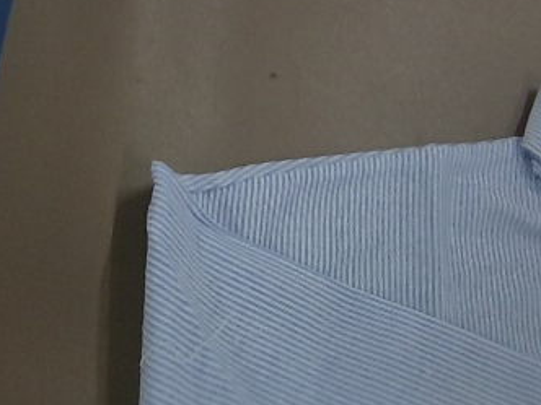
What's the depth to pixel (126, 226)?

Its depth is about 292 mm.

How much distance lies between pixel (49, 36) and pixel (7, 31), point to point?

Close to 17 mm.

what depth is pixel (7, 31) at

Roughly 304 mm.

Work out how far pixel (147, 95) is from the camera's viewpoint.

Somewhere near 314 mm.

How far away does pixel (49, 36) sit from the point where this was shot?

310 mm.

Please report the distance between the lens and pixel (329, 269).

I'd say 310 mm.

